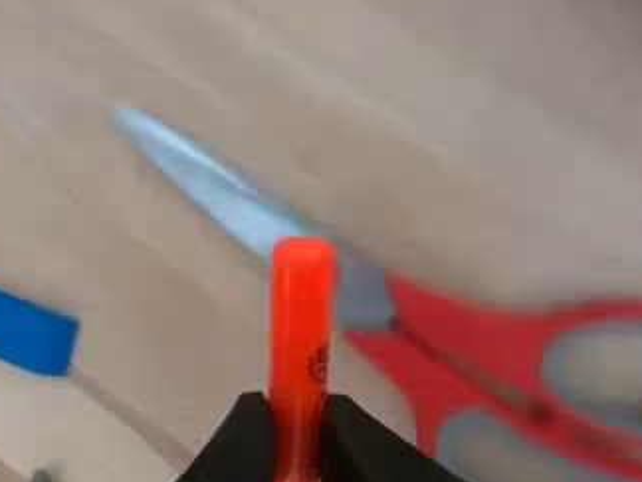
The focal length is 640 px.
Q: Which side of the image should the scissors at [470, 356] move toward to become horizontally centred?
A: left
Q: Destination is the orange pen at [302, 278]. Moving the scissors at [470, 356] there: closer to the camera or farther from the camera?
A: closer
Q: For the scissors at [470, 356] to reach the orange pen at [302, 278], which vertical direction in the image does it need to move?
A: up
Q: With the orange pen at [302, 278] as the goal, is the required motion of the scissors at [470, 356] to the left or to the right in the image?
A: left
